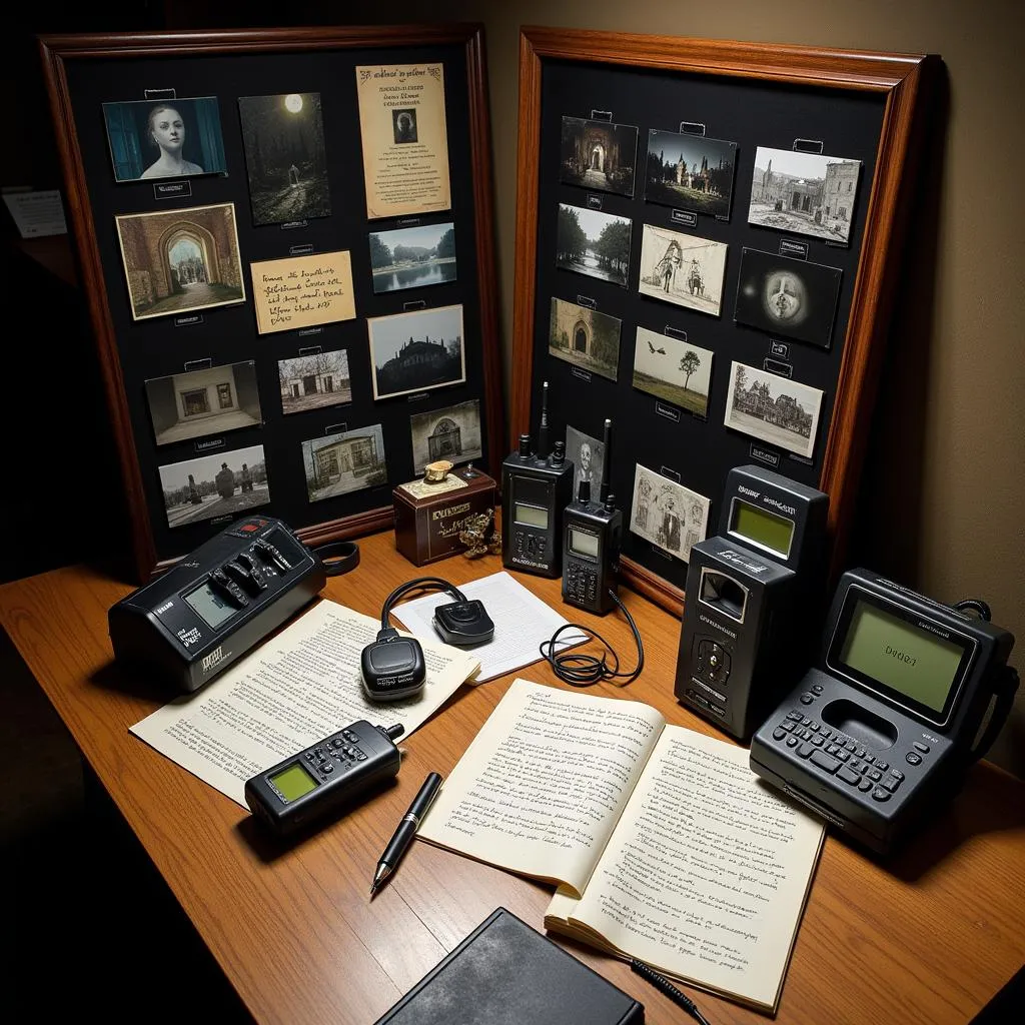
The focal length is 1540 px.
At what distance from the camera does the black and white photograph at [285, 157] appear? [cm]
142.4 cm.
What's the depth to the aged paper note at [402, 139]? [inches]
Maybe 58.5 in.
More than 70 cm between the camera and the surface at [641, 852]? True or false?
True
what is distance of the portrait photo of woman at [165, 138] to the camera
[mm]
Roughly 1361 mm.
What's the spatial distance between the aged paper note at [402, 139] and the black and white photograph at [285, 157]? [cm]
12.6 cm or so.
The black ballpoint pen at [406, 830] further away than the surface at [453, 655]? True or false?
False
